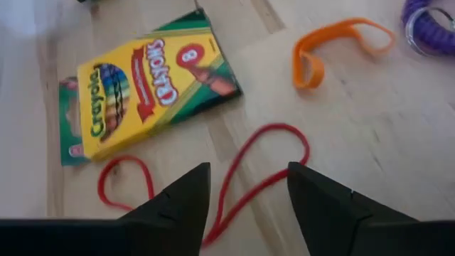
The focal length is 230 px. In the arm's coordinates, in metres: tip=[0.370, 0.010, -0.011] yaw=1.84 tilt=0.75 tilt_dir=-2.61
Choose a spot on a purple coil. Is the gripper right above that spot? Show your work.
Purple coil: at (436, 38)
Going straight down, the gripper lands at: (252, 173)
Offset right in the image ≈ 0.093 m
Offset up in the image ≈ 0.058 m
Image right, in the arm's axes = (cos(yaw), sin(yaw)) = (cos(1.84), sin(1.84)) = (-0.266, 0.964)
Image up, in the arm's axes = (-sin(yaw), cos(yaw)) = (-0.964, -0.266)
Move = offset right × image right + offset up × image up = 0.093 × (-0.266, 0.964) + 0.058 × (-0.964, -0.266) = (-0.081, 0.074) m
Target = tip + move = (0.370, 0.010) + (-0.081, 0.074) = (0.289, 0.084) m
Distance to move = √((-0.081)² + 0.074²) = 0.110 m
Lined up (within 0.02 m)? 0.110 ≥ 0.02, so no
